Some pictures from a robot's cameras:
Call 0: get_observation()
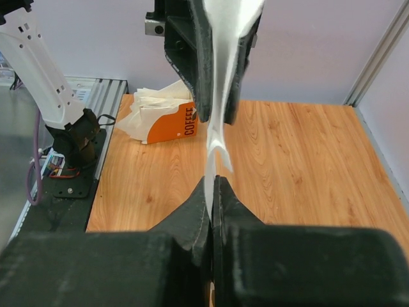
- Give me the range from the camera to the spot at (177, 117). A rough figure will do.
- 65cm
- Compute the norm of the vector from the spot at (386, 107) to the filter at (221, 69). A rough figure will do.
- 80cm
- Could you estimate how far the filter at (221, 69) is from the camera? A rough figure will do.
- 13cm
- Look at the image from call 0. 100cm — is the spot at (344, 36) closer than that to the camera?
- yes
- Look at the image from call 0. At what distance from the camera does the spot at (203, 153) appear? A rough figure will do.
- 69cm
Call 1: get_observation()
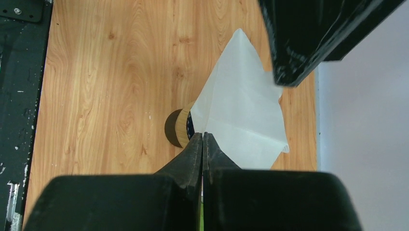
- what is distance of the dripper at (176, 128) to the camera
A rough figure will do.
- 34cm
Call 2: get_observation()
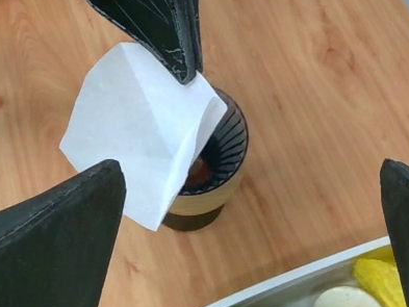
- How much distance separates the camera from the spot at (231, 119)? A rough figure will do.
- 37cm
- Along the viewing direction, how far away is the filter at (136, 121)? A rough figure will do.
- 28cm
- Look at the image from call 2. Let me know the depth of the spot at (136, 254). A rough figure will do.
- 52cm
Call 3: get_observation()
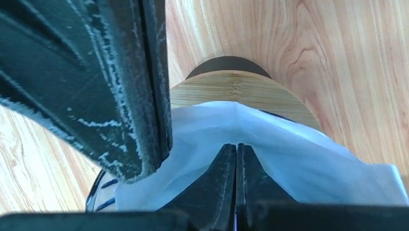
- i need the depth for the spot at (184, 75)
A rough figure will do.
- 30cm
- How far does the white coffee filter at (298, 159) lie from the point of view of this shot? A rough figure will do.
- 10cm
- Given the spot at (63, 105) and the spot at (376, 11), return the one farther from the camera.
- the spot at (376, 11)
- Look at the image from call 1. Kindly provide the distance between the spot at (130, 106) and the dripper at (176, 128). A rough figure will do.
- 17cm
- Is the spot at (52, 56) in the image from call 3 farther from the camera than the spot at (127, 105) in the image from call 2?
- no
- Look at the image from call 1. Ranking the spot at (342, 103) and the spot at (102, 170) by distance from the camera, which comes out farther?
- the spot at (342, 103)
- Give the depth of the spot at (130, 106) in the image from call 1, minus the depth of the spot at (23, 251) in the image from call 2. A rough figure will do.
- 36cm
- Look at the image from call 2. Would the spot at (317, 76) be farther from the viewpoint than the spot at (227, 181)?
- yes
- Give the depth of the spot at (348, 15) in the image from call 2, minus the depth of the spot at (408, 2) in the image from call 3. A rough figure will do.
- 37cm
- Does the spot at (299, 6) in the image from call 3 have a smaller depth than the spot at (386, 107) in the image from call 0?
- yes
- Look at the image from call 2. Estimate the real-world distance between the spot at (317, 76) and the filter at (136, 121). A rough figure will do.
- 38cm
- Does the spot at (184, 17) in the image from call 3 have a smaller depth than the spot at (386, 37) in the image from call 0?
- yes
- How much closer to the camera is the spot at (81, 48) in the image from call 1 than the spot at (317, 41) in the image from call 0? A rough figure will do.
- 30cm
